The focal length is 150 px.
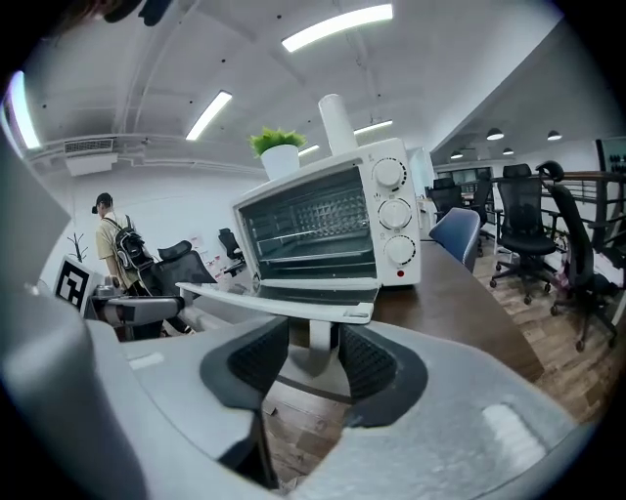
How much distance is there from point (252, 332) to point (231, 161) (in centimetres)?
470.2

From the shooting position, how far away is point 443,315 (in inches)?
6.54

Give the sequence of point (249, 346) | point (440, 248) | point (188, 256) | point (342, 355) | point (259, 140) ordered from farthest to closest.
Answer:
1. point (188, 256)
2. point (440, 248)
3. point (259, 140)
4. point (342, 355)
5. point (249, 346)

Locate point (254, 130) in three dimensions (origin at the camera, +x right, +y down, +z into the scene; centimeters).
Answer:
(-167.2, -336.9, 343.4)

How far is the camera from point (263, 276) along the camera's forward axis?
1.343ft

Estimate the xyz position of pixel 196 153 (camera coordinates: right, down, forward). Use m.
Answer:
(-2.787, -2.230, 2.618)

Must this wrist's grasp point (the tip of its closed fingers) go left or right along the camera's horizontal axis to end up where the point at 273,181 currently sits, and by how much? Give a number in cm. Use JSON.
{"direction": "left", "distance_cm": 7.5}

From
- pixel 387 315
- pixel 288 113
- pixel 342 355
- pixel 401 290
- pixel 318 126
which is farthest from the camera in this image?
pixel 318 126

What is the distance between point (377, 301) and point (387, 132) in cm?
555.3

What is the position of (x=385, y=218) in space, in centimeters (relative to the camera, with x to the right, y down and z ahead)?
(11.6, -4.6, 21.8)

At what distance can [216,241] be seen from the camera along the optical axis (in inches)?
133.24

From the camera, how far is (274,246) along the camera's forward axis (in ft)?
1.437

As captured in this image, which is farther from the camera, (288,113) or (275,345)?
(288,113)

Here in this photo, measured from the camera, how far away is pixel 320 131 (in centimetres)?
405.4

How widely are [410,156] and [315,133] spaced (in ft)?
10.445

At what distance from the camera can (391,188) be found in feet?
0.668

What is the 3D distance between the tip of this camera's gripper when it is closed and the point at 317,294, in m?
0.207

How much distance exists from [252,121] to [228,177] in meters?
1.710

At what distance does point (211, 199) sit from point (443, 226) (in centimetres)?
446.7

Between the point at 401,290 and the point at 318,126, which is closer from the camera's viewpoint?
the point at 401,290

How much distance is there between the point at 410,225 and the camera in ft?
0.681

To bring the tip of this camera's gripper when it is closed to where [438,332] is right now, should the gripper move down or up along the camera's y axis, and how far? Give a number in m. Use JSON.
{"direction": "down", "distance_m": 0.063}

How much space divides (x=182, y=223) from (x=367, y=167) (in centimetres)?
392.4

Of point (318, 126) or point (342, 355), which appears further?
point (318, 126)

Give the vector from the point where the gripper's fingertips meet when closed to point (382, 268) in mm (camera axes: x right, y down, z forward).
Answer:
(133, -15, 143)

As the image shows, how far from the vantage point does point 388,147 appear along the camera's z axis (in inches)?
7.38

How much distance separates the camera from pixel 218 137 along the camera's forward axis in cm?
304.5
